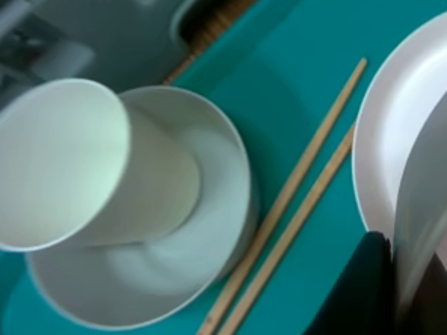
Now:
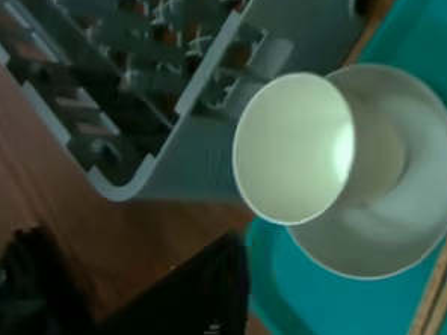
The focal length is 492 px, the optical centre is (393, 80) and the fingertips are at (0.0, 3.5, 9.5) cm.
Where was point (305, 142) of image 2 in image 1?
[71, 159]
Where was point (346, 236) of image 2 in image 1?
[105, 278]
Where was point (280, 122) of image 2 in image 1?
[44, 131]
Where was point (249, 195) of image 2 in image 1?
out of view
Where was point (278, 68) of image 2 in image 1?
[70, 76]
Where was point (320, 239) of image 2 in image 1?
[68, 279]
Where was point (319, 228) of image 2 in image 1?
[71, 266]
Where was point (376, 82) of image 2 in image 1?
[184, 111]
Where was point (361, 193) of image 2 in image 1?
[135, 227]
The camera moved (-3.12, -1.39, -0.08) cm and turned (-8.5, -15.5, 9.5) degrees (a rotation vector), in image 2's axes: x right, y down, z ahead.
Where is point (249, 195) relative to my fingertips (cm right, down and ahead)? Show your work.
In image 1: out of view, so can't triangulate
Depth by eye ≈ 25.0 cm
Right of the camera = (x - centre x) × depth / focal length = (249 - 393) × 25.0 / 492 = -7.3 cm
Down from the camera = (y - centre y) × depth / focal length = (195 - 80) × 25.0 / 492 = 5.8 cm
From the fingertips = (right, down, depth) - fingertips = (-7.3, 5.8, 25.0) - (0.0, 3.5, 9.5) = (-7.3, 2.3, 15.5) cm
Between the fingers? no
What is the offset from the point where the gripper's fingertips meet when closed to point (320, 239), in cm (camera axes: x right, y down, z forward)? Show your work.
In image 1: (68, 279)
Lens distortion: too large to triangulate
Depth by eye ≈ 28.1 cm
Right of the camera = (x - centre x) × depth / focal length = (320 - 393) × 28.1 / 492 = -4.2 cm
Down from the camera = (y - centre y) × depth / focal length = (239 - 80) × 28.1 / 492 = 9.1 cm
From the fingertips = (right, down, depth) - fingertips = (-4.2, 9.1, 28.1) - (0.0, 3.5, 9.5) = (-4.2, 5.6, 18.6) cm
Between the fingers? no
